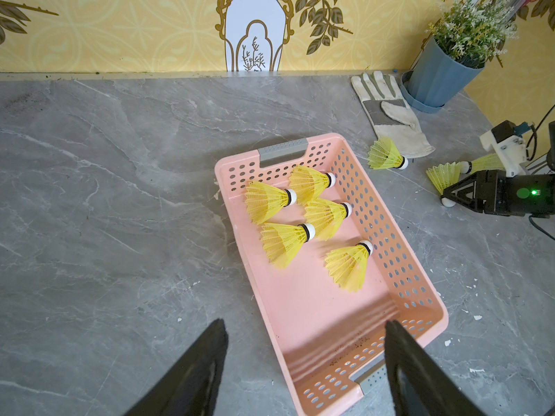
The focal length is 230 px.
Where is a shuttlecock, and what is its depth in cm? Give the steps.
Location: (266, 200)
Endpoints: (258, 182), (277, 212)
Size in pixels = sqrt((277 - 258)**2 + (212 - 182)**2) = 36 px
Actual size ~ 5.0 cm
Depth = focal length * actual size / size in pixels = 230 * 5.0 / 36 = 31.9 cm
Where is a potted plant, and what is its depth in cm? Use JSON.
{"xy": [471, 31], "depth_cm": 47.3}
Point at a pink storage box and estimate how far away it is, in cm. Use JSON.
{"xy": [324, 324], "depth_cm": 32.9}
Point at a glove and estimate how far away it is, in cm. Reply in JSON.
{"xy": [393, 119], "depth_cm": 55.8}
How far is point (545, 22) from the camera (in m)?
0.57
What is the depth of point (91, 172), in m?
0.34
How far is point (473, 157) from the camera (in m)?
0.57
